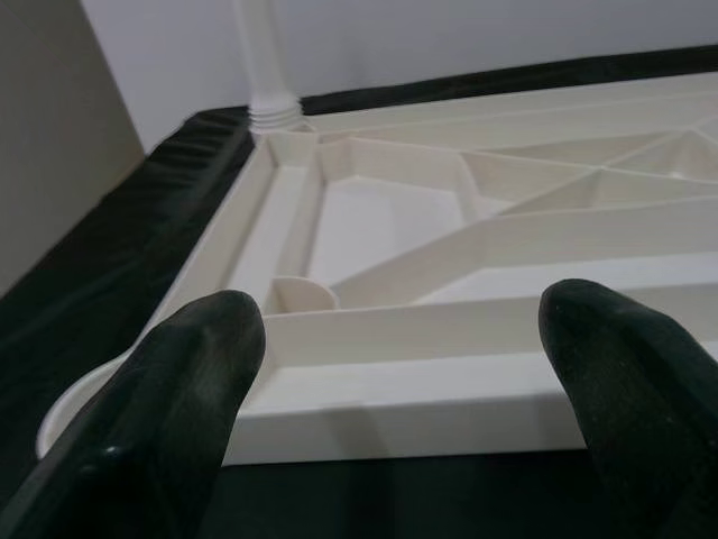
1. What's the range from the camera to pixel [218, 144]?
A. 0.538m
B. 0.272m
A
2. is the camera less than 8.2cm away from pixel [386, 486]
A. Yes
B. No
B
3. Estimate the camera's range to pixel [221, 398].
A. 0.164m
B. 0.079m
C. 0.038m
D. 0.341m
B
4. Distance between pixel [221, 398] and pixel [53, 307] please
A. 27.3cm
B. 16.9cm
A
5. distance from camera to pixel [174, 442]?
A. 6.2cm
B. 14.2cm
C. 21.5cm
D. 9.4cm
A
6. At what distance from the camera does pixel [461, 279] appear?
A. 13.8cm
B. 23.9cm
B
